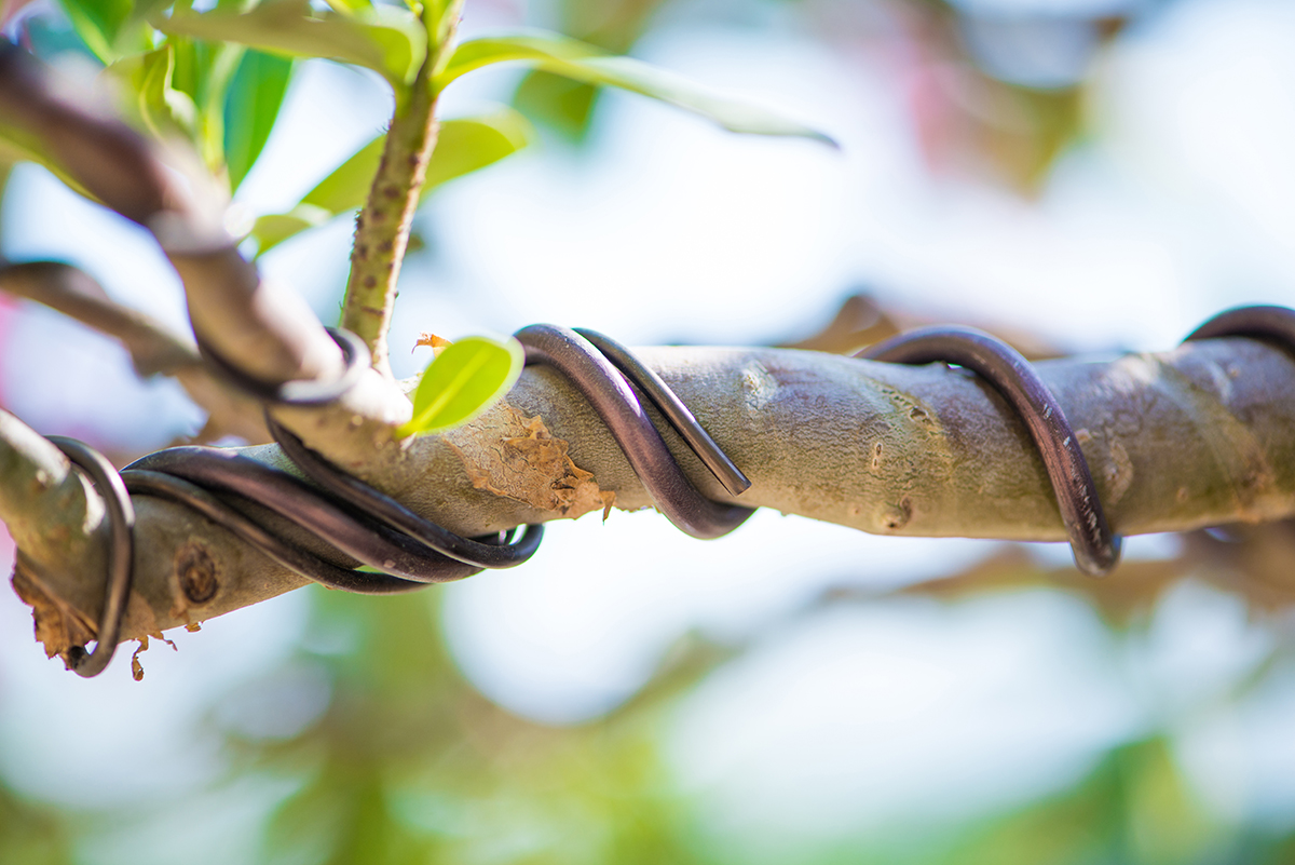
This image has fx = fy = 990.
<question>Length of the green leaf at (617, 76) (longest side), in centimeters?</question>
<answer>4.5</answer>
<question>Say the depth of the green leaf at (617, 76). (in centimeters)</question>
<answer>11.5</answer>
